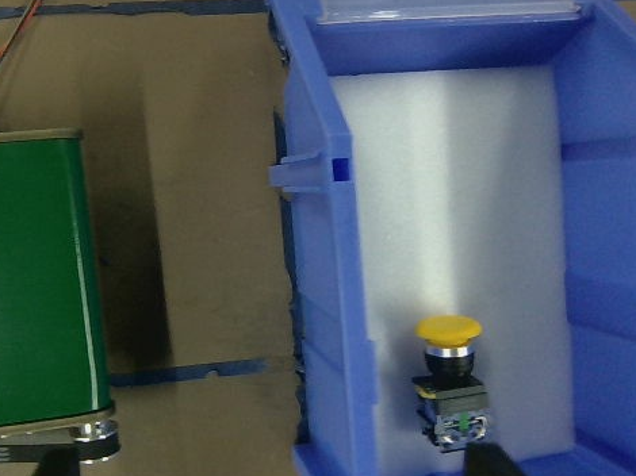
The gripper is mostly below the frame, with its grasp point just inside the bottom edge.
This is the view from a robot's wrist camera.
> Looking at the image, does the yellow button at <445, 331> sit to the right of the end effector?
yes
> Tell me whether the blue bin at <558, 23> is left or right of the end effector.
It's right for the blue bin at <558, 23>.
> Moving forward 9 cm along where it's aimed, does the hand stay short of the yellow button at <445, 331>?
yes
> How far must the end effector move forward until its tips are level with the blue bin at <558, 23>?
It's 232 mm.
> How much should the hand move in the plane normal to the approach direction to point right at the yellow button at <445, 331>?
Move the gripper 125 mm right and 23 mm down.
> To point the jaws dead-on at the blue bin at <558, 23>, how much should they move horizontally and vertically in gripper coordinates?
In the gripper's own frame, pointing the fingers straight at the blue bin at <558, 23> calls for a shift of 190 mm right and 165 mm up.
